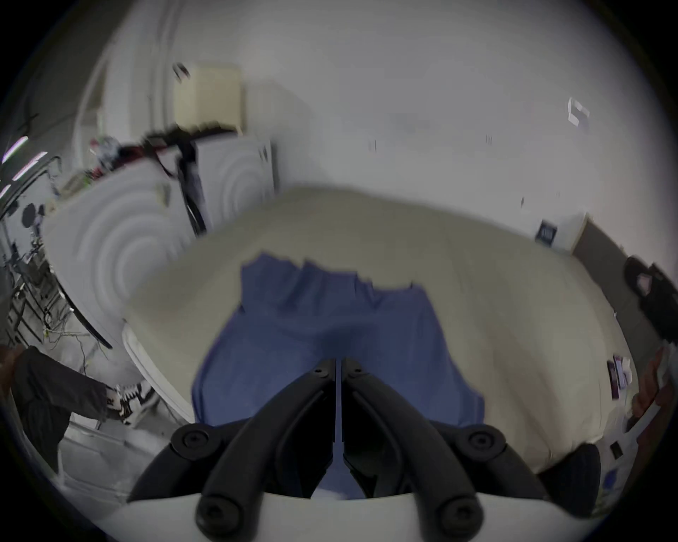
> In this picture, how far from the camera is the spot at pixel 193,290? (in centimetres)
approximately 40.9 cm
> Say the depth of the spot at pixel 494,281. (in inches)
approximately 19.6 in
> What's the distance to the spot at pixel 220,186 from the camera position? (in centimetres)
approximately 76.1 cm
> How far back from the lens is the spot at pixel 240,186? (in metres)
approximately 0.894 m
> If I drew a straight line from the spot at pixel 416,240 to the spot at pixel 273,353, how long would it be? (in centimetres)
approximately 55.4 cm
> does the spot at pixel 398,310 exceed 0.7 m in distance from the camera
no
